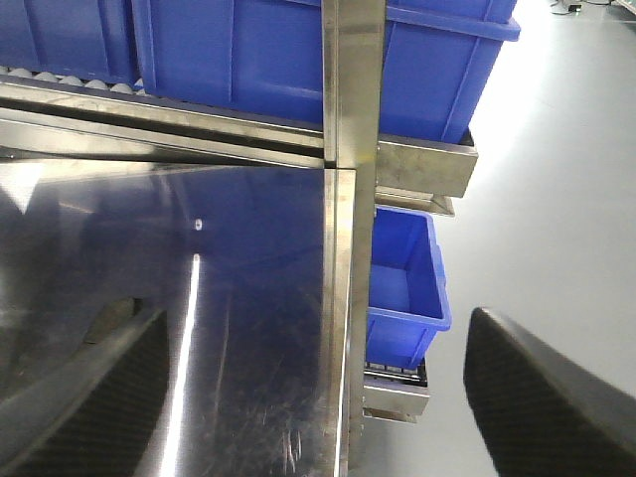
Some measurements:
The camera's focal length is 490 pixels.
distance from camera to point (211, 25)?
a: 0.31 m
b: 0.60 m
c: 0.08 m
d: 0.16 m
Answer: b: 0.60 m
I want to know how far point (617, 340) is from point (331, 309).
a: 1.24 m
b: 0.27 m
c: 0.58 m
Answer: a: 1.24 m
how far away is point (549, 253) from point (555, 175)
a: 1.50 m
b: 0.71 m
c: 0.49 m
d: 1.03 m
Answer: c: 0.49 m
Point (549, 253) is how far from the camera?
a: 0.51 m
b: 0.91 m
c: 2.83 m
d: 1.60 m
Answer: d: 1.60 m
